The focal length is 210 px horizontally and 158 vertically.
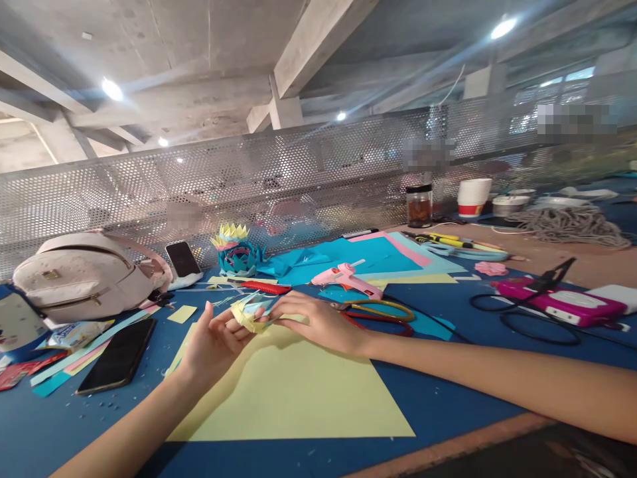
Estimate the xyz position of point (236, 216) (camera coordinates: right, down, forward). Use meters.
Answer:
(-0.465, -0.173, 1.119)

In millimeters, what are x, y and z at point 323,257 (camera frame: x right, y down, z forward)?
(9, 71, 639)

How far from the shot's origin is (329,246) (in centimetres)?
71.0

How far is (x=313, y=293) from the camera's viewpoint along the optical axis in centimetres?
49.1

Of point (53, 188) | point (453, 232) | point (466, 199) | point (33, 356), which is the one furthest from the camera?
point (53, 188)

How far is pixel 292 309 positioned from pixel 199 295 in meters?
0.319

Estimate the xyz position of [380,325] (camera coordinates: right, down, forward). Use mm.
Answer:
(93, 188, 395)

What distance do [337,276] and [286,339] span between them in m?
0.181

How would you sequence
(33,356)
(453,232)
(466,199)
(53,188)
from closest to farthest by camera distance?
(33,356)
(453,232)
(466,199)
(53,188)

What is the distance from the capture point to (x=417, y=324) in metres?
0.403

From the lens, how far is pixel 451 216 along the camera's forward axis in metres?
0.986

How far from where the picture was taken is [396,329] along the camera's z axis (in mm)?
387

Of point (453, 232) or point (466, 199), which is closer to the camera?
point (453, 232)

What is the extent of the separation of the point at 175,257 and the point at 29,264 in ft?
6.202

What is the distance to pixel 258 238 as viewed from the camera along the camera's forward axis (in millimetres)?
809

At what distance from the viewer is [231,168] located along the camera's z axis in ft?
23.005

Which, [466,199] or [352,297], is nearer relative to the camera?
[352,297]

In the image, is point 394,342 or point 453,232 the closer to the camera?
point 394,342

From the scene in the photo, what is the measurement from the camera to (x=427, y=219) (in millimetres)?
893

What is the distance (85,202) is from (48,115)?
2382 mm

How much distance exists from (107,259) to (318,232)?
70.5 cm

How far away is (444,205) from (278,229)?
69.2 cm

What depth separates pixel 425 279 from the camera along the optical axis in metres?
0.541
